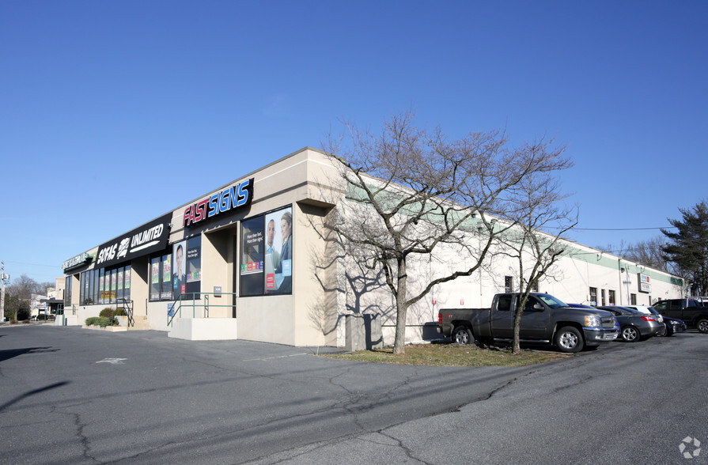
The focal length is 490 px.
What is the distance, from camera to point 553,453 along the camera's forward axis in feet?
18.2

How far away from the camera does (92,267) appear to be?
137ft

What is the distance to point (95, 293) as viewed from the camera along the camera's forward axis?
41156 mm

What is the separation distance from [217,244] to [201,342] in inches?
245

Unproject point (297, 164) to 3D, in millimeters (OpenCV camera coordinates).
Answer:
(-2063, -2484, 18109)

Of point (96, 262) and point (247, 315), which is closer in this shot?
point (247, 315)

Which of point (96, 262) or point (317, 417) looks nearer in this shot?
point (317, 417)

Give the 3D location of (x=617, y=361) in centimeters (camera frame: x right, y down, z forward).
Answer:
(704, 346, 1319)

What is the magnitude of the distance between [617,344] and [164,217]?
2329 cm

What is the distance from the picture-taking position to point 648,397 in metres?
8.34

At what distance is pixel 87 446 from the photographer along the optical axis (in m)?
6.29

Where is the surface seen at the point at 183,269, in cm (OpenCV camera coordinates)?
(-882, 191, 2556)

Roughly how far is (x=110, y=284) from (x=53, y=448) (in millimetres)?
34772

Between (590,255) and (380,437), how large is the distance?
121 ft

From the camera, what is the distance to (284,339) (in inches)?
699

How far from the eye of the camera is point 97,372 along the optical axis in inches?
474

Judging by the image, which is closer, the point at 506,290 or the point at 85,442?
the point at 85,442

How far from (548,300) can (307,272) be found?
850cm

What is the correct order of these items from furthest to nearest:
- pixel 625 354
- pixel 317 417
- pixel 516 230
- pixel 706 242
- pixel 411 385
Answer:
pixel 706 242 > pixel 516 230 > pixel 625 354 > pixel 411 385 > pixel 317 417

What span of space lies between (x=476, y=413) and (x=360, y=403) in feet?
6.82

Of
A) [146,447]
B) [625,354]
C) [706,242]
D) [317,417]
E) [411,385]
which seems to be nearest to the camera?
[146,447]

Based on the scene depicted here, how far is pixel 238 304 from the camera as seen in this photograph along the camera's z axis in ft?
67.8

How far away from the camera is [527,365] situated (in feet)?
43.5
